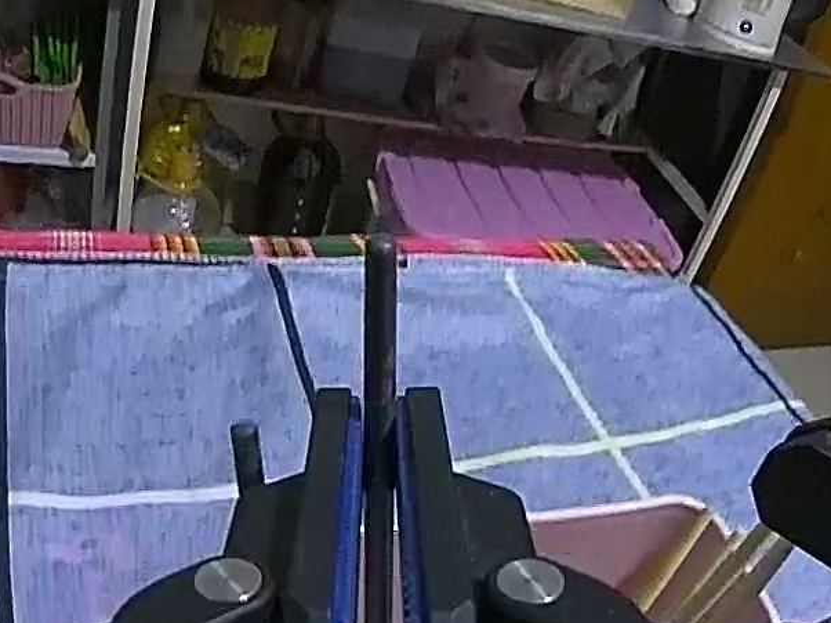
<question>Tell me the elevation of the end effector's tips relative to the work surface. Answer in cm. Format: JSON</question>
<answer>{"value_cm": 23.2}</answer>
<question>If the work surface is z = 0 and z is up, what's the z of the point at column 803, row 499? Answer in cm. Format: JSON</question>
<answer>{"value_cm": 23.6}</answer>
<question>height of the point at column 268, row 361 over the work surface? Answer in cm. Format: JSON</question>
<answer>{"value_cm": 0.0}</answer>
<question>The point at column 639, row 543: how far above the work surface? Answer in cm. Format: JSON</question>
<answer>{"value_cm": 12.4}</answer>
